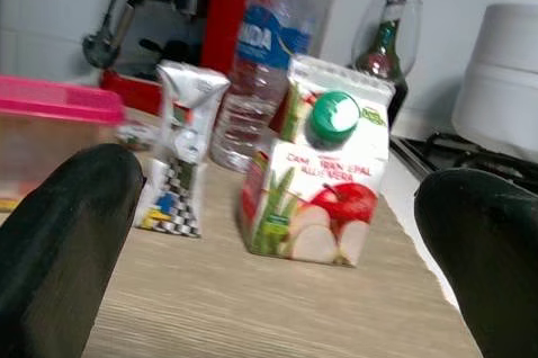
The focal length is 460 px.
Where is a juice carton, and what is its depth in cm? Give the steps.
Location: (316, 162)
Opposite edges: (289, 258), (348, 69)
Apparent span = sqrt((348 - 289)^2 + (258 - 69)^2) = 198 px
Actual span: about 12.0 cm
Depth = focal length * actual span / apparent span = 460 * 12.0 / 198 = 27.9 cm
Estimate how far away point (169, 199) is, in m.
0.268
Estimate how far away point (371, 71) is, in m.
0.591
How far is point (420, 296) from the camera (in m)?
0.258
